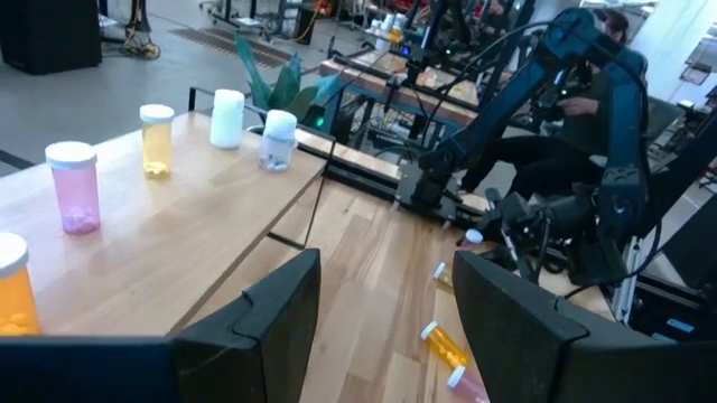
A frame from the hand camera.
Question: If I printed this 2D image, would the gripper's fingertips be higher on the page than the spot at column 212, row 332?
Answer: Yes.

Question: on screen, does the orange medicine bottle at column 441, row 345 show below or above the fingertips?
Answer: In the image, the orange medicine bottle at column 441, row 345 is below the fingertips.

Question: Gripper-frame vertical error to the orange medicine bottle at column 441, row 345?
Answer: The up/down offset of the orange medicine bottle at column 441, row 345 from the tool axis, in gripper coordinates, is 258 mm down.

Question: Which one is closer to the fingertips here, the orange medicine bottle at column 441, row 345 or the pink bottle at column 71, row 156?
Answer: Of the orange medicine bottle at column 441, row 345 and the pink bottle at column 71, row 156, the one with less distance to the fingertips is the pink bottle.

